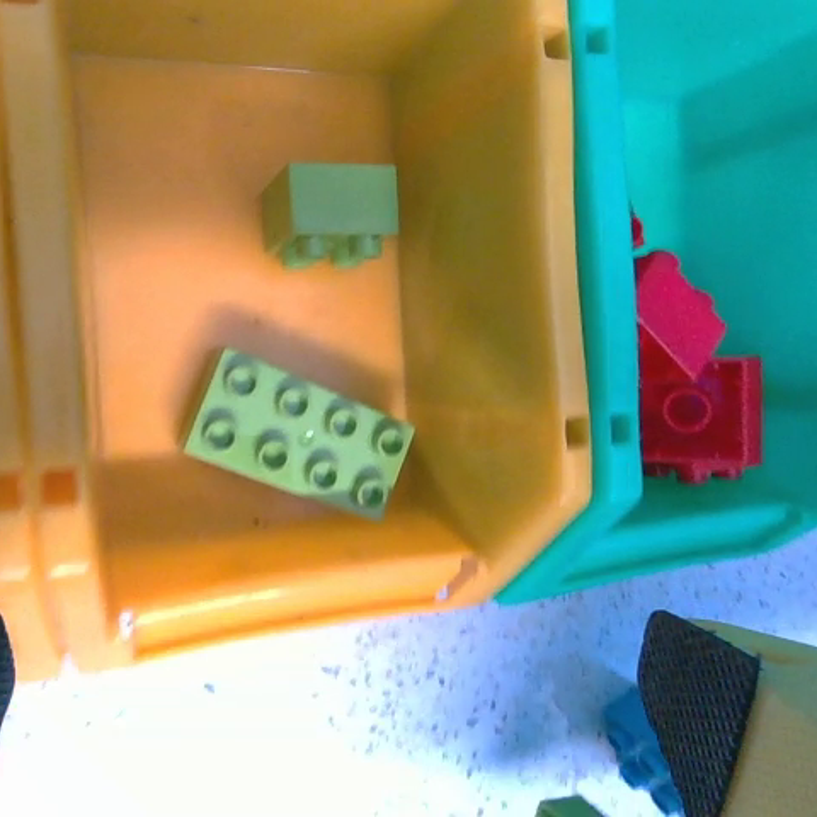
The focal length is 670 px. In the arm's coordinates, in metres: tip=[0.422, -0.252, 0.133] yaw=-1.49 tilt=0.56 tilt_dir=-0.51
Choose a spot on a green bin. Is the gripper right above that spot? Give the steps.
Green bin: pixel (725, 137)
Where the gripper would land: (202, 514)
Offset right in the picture ≈ 0.186 m
Offset up in the picture ≈ 0.130 m
Picture right, in the arm's axes = (cos(yaw), sin(yaw)) = (cos(-1.49), sin(-1.49)) = (0.081, -0.997)
Picture up, in the arm's axes = (-sin(yaw), cos(yaw)) = (0.997, 0.081)
Move = offset right * picture right + offset up * picture up = 0.186 * (0.081, -0.997) + 0.130 * (0.997, 0.081) = (0.145, -0.175) m
New position = tip + move = (0.422, -0.252) + (0.145, -0.175) = (0.567, -0.427) m
Length of the move = sqrt(0.145^2 + (-0.175)^2) = 0.227 m
Lined up (within 0.02 m)? 0.227 >= 0.02, so no
